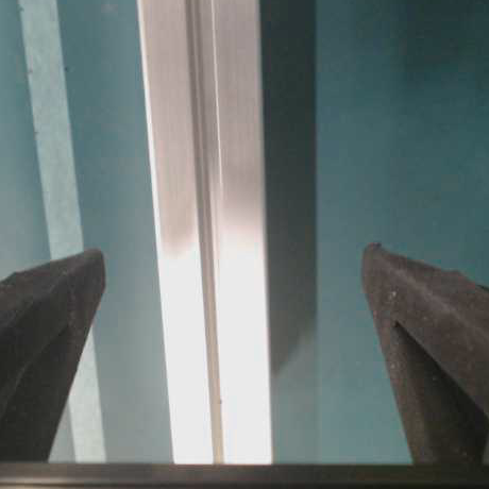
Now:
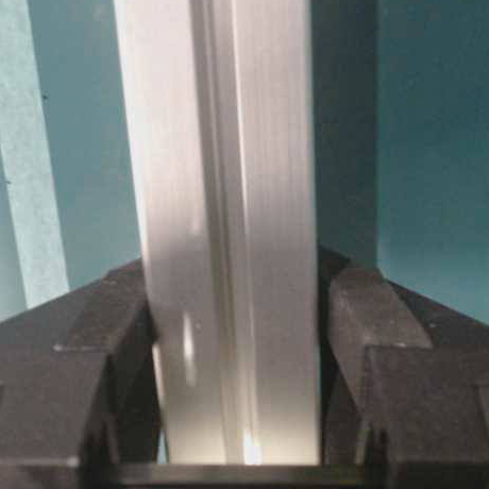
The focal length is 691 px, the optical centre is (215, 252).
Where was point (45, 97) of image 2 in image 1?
[66, 68]
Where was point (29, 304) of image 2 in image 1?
[50, 230]
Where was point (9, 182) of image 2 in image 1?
[37, 133]
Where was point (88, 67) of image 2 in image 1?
[99, 47]
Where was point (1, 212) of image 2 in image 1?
[31, 156]
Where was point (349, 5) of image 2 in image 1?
[290, 5]
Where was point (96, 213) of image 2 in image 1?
[103, 158]
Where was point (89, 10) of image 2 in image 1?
[101, 5]
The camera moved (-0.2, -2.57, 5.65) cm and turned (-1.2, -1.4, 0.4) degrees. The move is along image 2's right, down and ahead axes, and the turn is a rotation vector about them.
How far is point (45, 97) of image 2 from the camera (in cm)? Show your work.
Match in image 1: (66, 68)
Lens distortion: small
With the camera's turn undone = (66, 68) rotated by (1.2, 1.4, -0.4) degrees = (81, 54)
Parallax in y = 54 - 97 = -43 px
Pixels from centre = 54 - 252 = -198 px
Depth = (focal length × move down - pixels from centre × move ahead) / parallax = (691 × (-2.57) - (-198) × 5.65) / (-43) = (-1775.87 - (-1118.7)) / (-43) = -657.17 / (-43) = 15.3 cm
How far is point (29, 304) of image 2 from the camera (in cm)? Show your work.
Match in image 1: (50, 230)
Lens distortion: small
With the camera's turn undone = (50, 230) rotated by (1.2, 1.4, -0.4) degrees = (67, 217)
Parallax in y = 217 - 304 = -87 px
Pixels from centre = 217 - 252 = -35 px
Depth = (focal length × move down - pixels from centre × move ahead) / parallax = (691 × (-2.57) - (-35) × 5.65) / (-87) = (-1775.87 - (-197.75)) / (-87) = -1578.12 / (-87) = 18.1 cm
